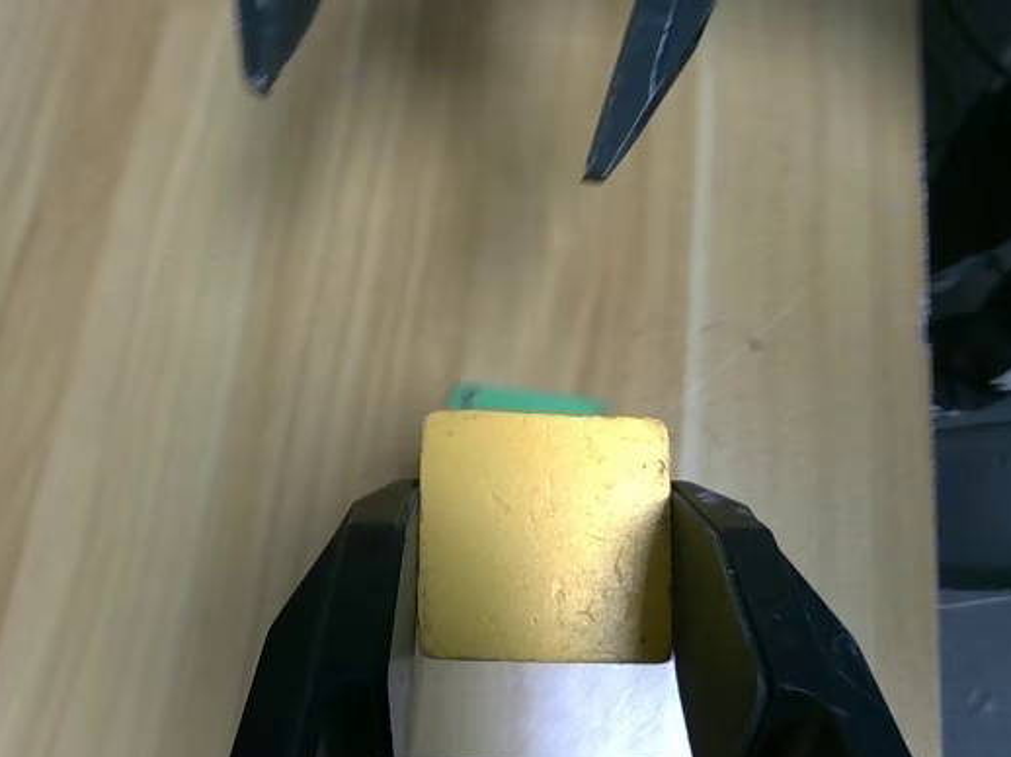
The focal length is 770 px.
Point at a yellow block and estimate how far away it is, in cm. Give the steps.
Pixel: (545, 508)
Edges: (544, 416), (544, 660)
Size in the image = 660 - 416 = 244 px
True size ≈ 3.7 cm
Depth = focal length × true size / size in the image = 770 × 3.7 / 244 = 11.7 cm
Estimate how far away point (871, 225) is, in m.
0.30
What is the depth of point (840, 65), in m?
0.32
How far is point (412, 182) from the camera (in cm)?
29.9
